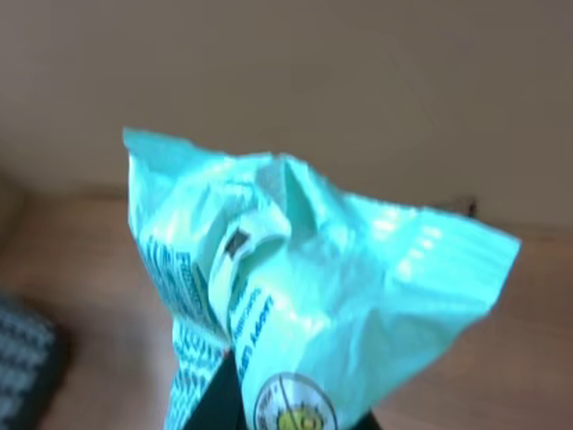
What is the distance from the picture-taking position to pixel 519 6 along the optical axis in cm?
31.0

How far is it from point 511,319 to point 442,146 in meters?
0.209

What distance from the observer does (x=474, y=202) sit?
1.679 ft

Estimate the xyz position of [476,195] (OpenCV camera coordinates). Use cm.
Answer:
(21.2, -2.2, 50.1)

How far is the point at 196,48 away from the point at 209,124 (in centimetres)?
11.9

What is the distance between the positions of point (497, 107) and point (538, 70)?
0.160ft

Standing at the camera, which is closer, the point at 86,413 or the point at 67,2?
the point at 67,2

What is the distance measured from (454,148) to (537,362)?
238mm

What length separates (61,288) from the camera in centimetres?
74.7

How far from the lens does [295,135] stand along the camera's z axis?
514mm

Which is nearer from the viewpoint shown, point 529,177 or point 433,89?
point 433,89

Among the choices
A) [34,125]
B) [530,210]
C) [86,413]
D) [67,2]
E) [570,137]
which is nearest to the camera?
[570,137]

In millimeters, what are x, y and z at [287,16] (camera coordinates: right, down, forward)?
(1, -169, 377)

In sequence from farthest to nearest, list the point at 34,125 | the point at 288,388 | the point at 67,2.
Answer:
1. the point at 34,125
2. the point at 67,2
3. the point at 288,388

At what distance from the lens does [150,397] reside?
585mm

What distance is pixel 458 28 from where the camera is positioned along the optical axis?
0.337 m

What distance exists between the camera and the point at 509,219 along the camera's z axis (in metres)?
0.518

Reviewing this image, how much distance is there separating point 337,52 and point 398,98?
2.83 inches

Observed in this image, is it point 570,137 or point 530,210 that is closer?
point 570,137

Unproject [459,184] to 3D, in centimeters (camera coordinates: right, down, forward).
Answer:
(19.0, -3.4, 49.4)

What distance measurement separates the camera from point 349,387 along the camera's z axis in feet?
0.227

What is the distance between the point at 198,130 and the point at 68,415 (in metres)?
0.419

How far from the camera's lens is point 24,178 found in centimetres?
87.6
